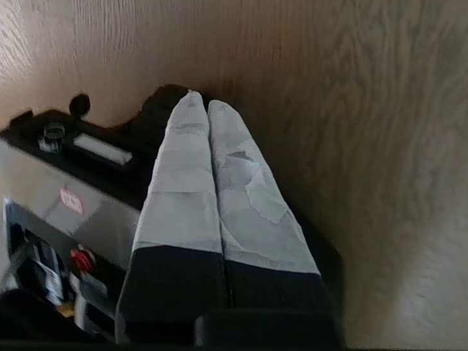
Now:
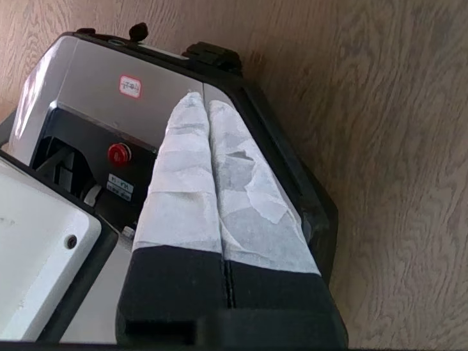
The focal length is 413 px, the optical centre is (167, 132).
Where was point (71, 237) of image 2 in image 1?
out of view
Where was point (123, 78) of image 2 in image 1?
[62, 192]
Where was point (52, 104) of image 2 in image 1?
[7, 200]
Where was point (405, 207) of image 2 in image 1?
[420, 246]
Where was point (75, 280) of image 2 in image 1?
out of view
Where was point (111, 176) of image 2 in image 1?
[82, 271]
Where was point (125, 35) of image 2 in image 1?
[86, 62]
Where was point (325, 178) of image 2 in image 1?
[326, 212]
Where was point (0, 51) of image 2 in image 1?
out of view
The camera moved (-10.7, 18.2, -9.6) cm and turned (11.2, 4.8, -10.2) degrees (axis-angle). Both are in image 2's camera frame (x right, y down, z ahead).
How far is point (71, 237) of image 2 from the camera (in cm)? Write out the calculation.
Match in image 1: out of view, so can't triangulate
Estimated depth ≈ 34.0 cm
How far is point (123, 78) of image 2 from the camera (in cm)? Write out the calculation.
Match in image 1: (62, 192)
Lens distortion: small
Without the rotation = (62, 192) rotated by (-11.2, -4.8, 10.2) degrees = (1, 256)
Disparity in y = 256 − 78 = 178 px
Pixels from centre = 256 − 132 = 124 px
Depth = (focal length × move down − pixels from centre × move ahead) ÷ disparity = (413 × 18.2 − 124 × (-9.6)) ÷ 178 = (7516.6 − (-1190.4)) ÷ 178 = 8707 ÷ 178 = 48.9 cm
